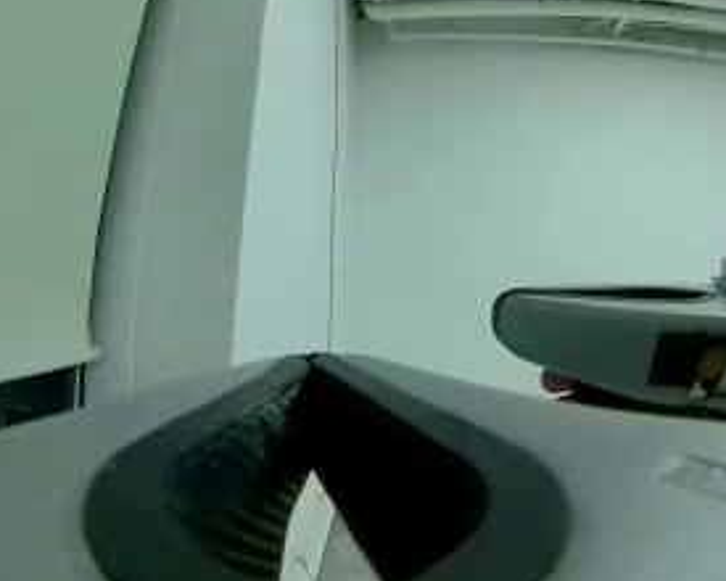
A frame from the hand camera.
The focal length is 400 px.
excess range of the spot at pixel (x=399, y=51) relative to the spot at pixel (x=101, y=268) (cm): 134
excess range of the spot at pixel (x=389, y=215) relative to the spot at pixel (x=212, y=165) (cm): 141
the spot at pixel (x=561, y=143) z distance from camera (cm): 185
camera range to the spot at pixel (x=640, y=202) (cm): 185
